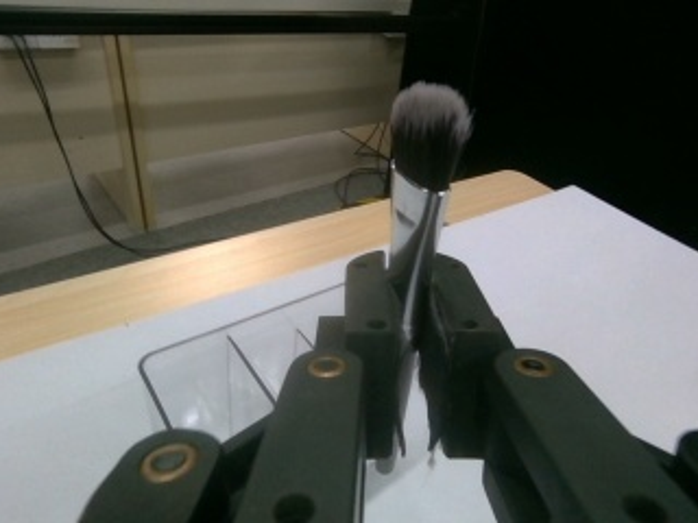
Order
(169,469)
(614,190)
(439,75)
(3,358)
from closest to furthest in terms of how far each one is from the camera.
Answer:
(169,469) < (3,358) < (614,190) < (439,75)

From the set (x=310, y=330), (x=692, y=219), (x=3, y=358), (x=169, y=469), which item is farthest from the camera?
(x=692, y=219)

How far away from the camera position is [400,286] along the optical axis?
0.090 m

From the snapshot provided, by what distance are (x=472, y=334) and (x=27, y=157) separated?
57.34 inches

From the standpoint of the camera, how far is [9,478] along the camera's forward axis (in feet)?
0.855

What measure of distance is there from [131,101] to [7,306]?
1098mm

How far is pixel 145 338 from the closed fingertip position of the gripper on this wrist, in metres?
0.291

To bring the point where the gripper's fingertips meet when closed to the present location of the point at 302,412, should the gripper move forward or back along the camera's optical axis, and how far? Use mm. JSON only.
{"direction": "back", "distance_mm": 53}

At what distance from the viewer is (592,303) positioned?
1.490 ft

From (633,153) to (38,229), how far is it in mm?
1741

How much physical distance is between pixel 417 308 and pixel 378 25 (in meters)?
1.274

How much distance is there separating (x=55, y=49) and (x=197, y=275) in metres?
1.032

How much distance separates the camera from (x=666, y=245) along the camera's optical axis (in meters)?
0.562

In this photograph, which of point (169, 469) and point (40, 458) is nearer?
point (169, 469)

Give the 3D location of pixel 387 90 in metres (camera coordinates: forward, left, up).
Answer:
(1.896, -0.153, 0.688)

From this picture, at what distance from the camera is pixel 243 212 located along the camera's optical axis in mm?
1782

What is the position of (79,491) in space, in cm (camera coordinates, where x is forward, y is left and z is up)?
(26.0, 14.7, -12.6)

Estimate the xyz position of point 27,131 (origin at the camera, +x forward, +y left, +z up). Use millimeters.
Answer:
(1194, 807, 325)

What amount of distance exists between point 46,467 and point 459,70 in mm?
1440

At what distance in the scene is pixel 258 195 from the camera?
6.213 feet

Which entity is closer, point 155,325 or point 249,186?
point 155,325

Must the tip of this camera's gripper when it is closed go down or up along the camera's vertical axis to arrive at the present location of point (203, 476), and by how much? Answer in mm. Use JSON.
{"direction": "down", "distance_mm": 17}

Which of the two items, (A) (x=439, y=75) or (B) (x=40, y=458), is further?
(A) (x=439, y=75)

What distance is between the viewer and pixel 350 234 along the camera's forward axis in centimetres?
53.5

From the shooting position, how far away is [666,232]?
1.064 meters

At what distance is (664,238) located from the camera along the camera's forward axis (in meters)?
0.574

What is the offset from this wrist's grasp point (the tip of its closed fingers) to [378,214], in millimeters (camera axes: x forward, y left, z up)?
(464, -24, 65)
